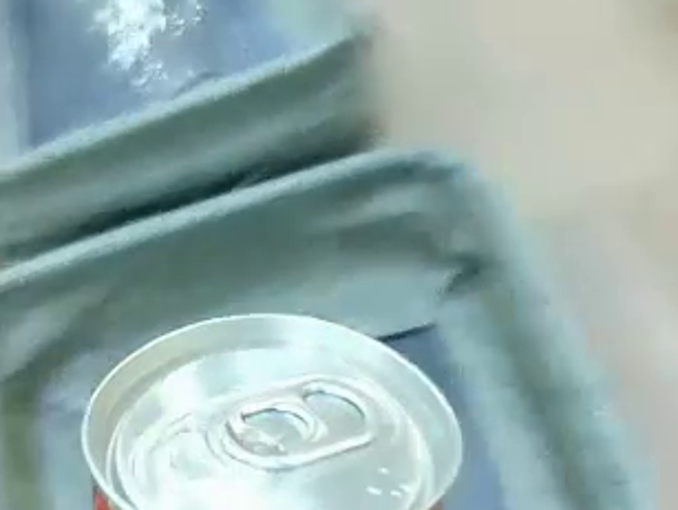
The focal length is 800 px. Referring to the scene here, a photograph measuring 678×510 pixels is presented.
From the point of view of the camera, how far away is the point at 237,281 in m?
0.351

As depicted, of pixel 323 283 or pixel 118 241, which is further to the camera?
pixel 323 283

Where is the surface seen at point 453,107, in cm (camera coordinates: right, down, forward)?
(6.4, -8.2, 43.6)

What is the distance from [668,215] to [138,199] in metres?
0.264

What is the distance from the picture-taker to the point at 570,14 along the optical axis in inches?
18.53

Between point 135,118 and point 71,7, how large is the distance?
0.217 meters

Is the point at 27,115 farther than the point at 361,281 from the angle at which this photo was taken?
Yes

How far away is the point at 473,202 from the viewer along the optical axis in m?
0.305

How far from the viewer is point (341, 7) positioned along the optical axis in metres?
0.343

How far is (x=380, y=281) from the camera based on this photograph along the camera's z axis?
0.356 metres

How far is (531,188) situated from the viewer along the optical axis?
40.4 cm

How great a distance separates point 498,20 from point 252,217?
0.787ft

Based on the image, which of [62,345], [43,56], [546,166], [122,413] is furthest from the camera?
[43,56]

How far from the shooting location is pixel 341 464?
11.1 cm

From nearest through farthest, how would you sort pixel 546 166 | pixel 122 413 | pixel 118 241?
pixel 122 413
pixel 118 241
pixel 546 166

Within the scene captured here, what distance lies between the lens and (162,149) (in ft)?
1.111

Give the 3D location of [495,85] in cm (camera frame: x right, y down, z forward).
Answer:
(9.0, -9.6, 44.2)

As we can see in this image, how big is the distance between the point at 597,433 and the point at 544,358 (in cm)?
4.2

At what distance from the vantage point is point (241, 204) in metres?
0.305

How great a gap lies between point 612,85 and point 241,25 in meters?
0.221

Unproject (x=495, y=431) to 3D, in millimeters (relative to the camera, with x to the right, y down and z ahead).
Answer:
(67, 72, 325)

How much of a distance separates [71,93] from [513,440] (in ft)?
1.040

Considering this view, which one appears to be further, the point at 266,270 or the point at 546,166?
the point at 546,166
